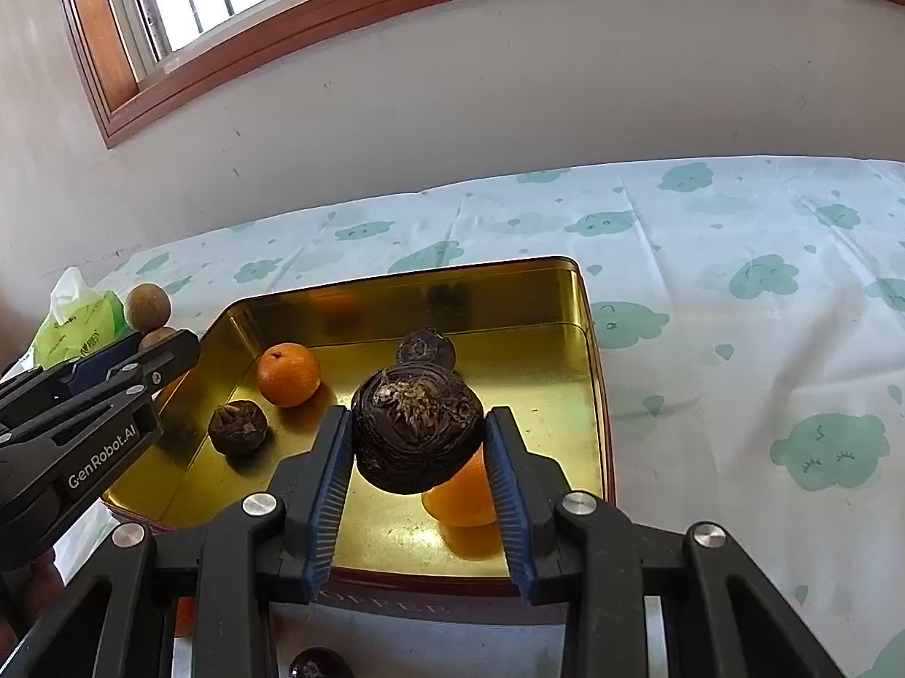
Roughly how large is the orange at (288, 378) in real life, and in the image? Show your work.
True size ~ 4.0 cm
Edge pixels: (288, 343), (288, 407)
Apparent size = 407 - 343 = 64 px
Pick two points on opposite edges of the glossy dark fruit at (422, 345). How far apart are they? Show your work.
True size ~ 3.1 cm
Edge pixels: (400, 343), (454, 350)
Apparent size = sqrt((454 - 400)**2 + (350 - 343)**2) = 54 px
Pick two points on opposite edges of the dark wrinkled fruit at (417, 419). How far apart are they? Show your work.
True size ~ 3.6 cm
Edge pixels: (415, 362), (420, 492)
Apparent size = sqrt((420 - 415)**2 + (492 - 362)**2) = 130 px
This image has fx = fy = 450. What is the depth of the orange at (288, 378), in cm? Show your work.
Depth = focal length * true size / apparent size = 450 * 4.0 / 64 = 28.1 cm
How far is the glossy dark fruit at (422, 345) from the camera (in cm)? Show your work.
Depth = focal length * true size / apparent size = 450 * 3.1 / 54 = 25.8 cm
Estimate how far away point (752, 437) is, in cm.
16.2
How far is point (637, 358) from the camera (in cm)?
23.0
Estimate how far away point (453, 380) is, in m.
0.124
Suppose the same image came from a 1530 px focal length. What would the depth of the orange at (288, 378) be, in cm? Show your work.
Depth = focal length * true size / apparent size = 1530 * 4.0 / 64 = 95.6 cm
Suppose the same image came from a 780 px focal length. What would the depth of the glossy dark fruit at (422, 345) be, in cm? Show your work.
Depth = focal length * true size / apparent size = 780 * 3.1 / 54 = 44.8 cm
